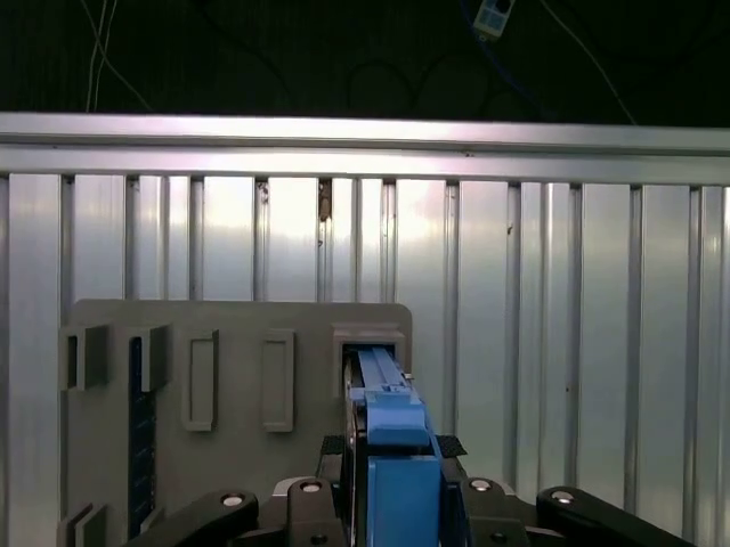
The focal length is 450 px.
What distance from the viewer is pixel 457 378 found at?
287 millimetres

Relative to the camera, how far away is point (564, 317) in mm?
290

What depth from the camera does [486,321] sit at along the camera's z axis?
0.29 meters

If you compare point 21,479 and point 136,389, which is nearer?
point 136,389

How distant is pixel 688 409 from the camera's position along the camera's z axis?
0.968ft

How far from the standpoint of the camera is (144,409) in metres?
0.26

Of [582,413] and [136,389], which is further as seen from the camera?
[582,413]

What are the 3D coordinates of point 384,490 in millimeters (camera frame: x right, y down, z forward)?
(6, 59, 126)

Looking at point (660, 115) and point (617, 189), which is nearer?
point (617, 189)

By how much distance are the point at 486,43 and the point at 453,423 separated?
109.7cm

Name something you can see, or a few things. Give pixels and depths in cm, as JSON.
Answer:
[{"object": "tray", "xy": [309, 331], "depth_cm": 27.3}]

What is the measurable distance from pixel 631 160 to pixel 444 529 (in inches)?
10.44

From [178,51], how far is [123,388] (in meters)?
1.09

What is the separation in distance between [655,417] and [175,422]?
0.30 metres

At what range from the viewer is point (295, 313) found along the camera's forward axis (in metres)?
0.27

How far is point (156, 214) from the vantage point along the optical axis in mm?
281

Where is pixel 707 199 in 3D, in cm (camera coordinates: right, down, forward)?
(22.5, -5.1, 29.2)

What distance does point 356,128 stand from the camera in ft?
0.93
